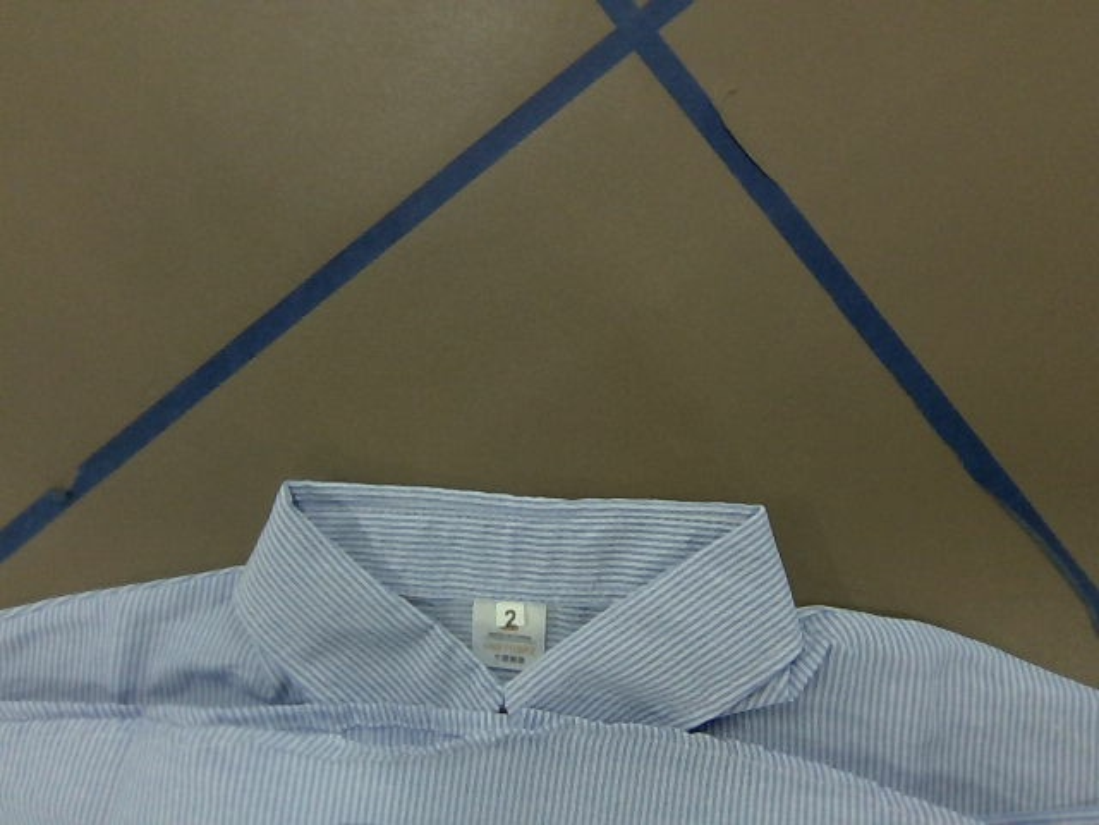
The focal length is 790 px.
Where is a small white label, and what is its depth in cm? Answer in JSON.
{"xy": [509, 628], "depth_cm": 27.3}
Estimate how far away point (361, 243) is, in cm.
28.2
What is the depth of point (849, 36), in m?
0.270
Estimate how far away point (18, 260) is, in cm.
29.2
